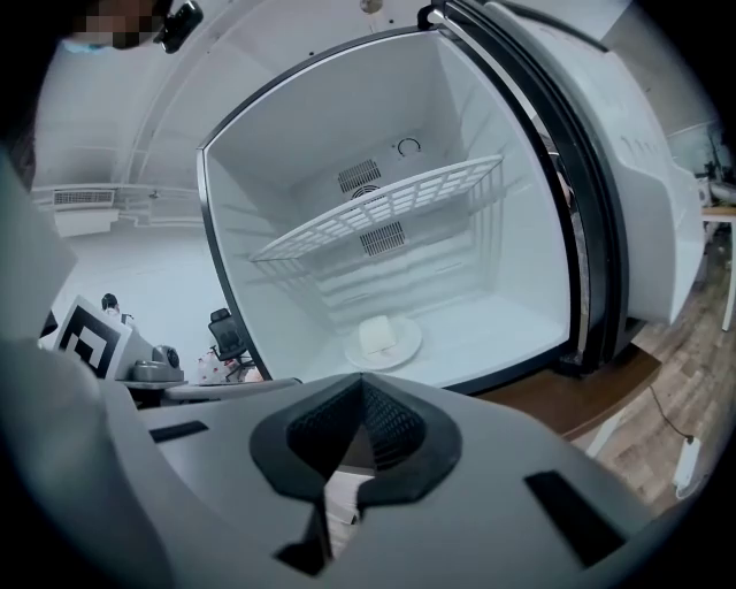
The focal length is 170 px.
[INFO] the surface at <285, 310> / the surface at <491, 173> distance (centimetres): 36.8
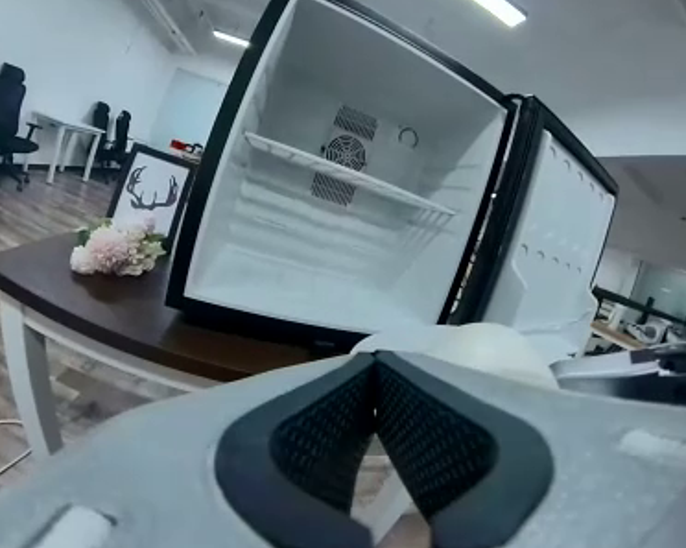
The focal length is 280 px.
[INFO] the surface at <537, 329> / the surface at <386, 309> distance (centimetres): 31.2
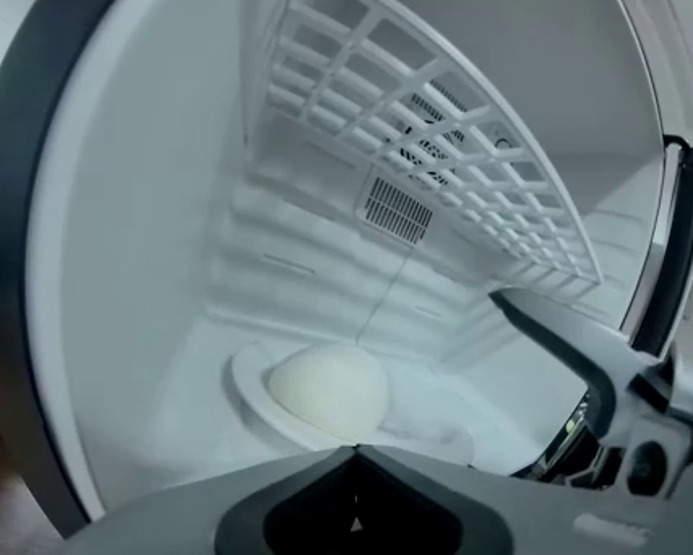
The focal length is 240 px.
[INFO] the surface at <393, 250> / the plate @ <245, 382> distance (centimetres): 22.1
